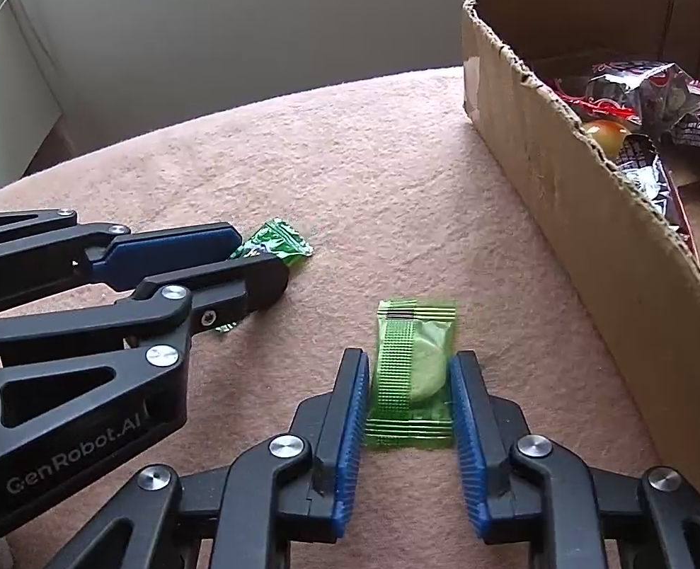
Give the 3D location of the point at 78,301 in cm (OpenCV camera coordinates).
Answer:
(-12.3, 1.0, 17.0)

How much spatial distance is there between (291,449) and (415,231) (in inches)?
3.90

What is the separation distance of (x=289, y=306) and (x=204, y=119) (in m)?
0.146

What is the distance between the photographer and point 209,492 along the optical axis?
7.5cm

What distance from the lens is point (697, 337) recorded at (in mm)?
61

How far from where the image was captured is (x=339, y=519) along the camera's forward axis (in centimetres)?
7.1

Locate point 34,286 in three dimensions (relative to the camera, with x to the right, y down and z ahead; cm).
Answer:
(-10.5, 0.3, 11.6)

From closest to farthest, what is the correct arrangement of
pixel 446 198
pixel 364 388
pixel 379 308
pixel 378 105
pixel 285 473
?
1. pixel 285 473
2. pixel 364 388
3. pixel 379 308
4. pixel 446 198
5. pixel 378 105

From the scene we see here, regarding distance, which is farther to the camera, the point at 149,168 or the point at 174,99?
the point at 174,99

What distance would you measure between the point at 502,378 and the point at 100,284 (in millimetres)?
167

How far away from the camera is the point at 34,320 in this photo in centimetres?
8.1

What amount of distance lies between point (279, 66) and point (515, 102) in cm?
60.4

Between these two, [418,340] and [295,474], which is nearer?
[295,474]

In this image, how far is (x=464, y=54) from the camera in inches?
6.10

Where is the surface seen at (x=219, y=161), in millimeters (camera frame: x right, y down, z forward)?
(-65, -60, 204)

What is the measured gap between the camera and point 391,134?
7.56 inches

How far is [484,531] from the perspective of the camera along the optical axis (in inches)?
2.66

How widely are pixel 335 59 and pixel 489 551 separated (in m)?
0.678

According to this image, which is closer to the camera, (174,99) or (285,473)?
(285,473)

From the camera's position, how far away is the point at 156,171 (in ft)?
0.691

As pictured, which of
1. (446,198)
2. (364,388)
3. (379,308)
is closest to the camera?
(364,388)

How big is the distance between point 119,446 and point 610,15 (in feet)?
0.806

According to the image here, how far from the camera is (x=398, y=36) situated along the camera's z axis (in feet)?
1.950
